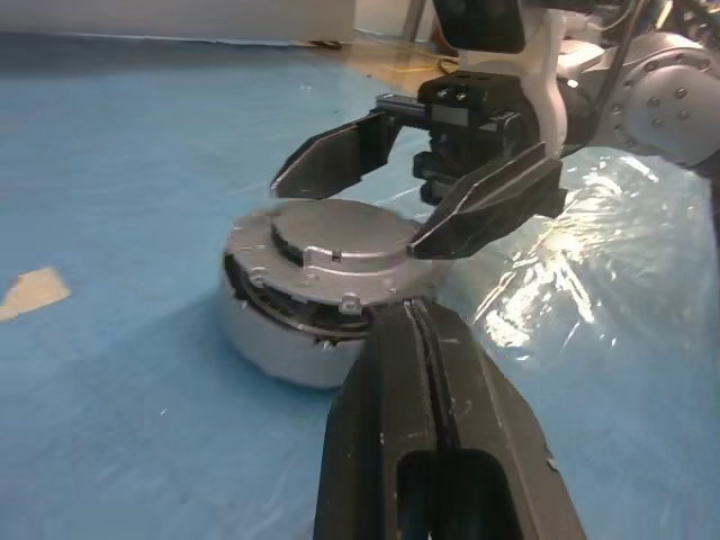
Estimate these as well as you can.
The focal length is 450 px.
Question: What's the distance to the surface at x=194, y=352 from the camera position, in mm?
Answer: Relative to the camera, the surface at x=194, y=352 sits at a depth of 183 mm.

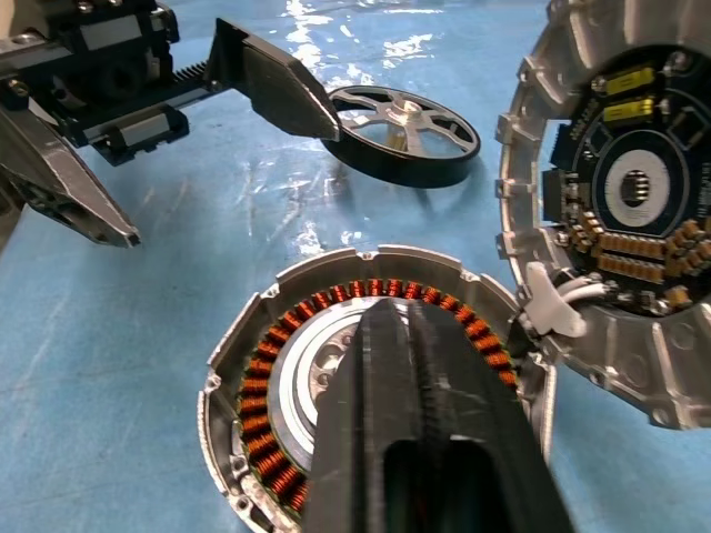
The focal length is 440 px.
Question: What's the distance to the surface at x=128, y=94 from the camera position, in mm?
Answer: Relative to the camera, the surface at x=128, y=94 sits at a depth of 161 mm.

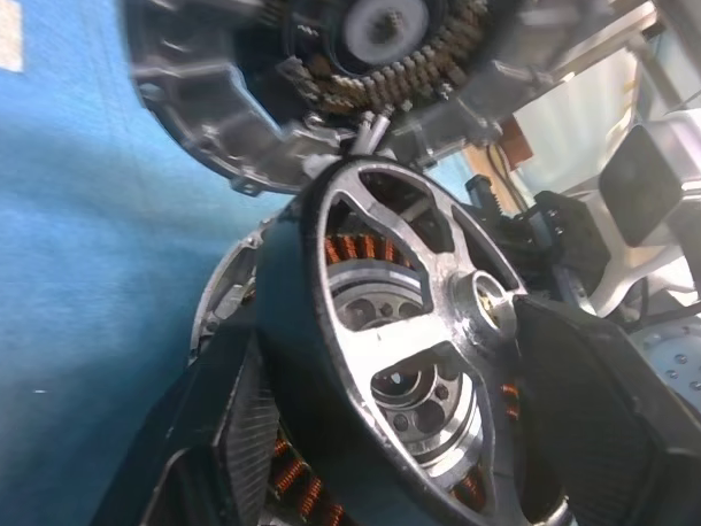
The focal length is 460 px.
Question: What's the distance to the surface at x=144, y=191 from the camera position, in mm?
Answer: Relative to the camera, the surface at x=144, y=191 sits at a depth of 127 mm.

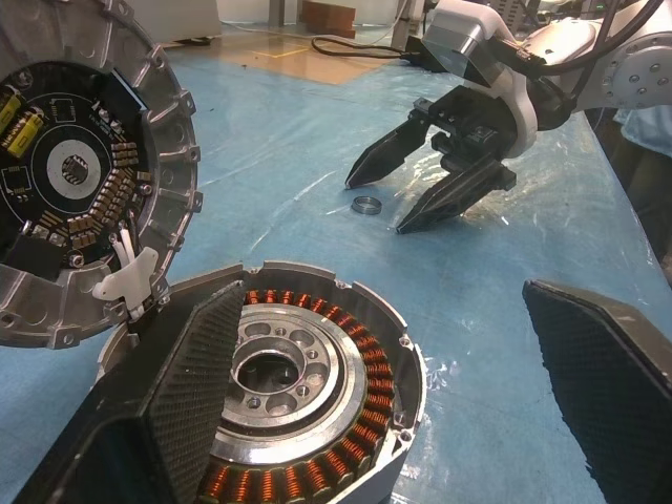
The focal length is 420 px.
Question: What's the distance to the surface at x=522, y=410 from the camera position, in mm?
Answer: Relative to the camera, the surface at x=522, y=410 sits at a depth of 164 mm.

